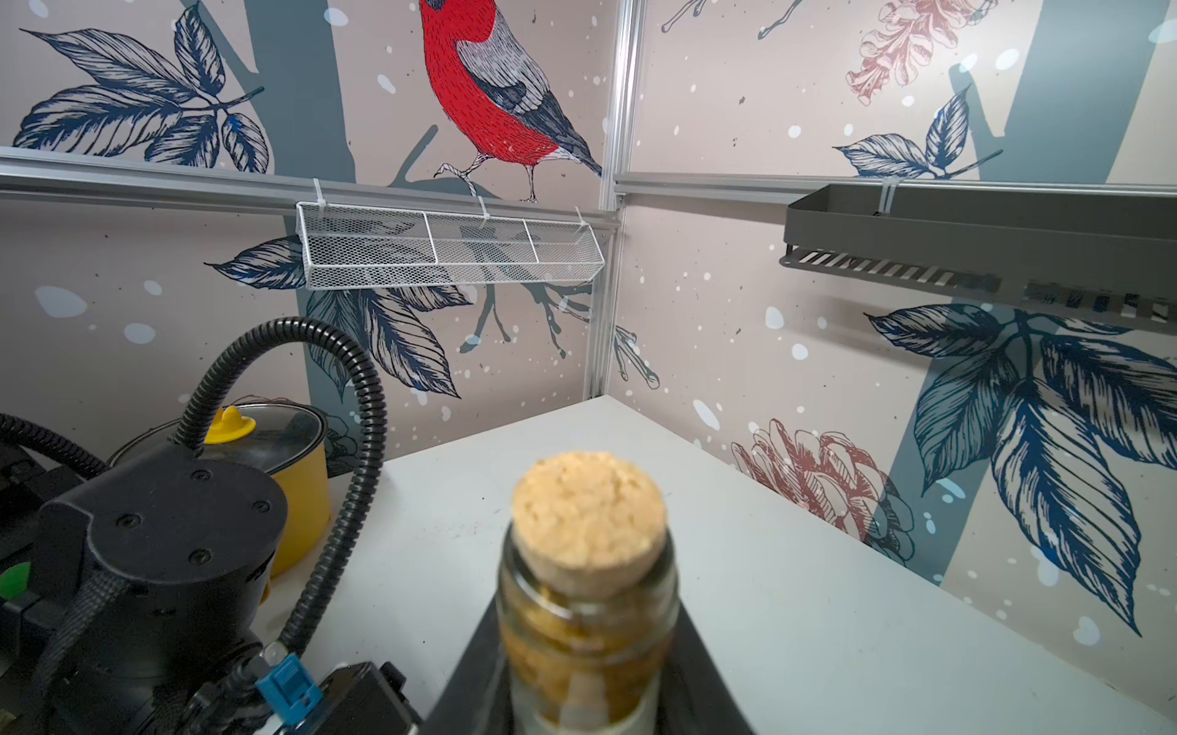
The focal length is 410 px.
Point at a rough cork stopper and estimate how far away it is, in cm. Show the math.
Location: (586, 509)
Edge pixels: (514, 525), (666, 525)
Span in the image = 666 - 514 = 152 px
Actual span ~ 2.2 cm
Depth = focal length * actual span / span in the image = 410 * 2.2 / 152 = 5.9 cm
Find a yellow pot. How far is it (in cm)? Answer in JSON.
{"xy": [271, 437], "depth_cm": 44.1}
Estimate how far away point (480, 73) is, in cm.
61.9
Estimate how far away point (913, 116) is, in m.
0.489
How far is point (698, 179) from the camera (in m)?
0.661
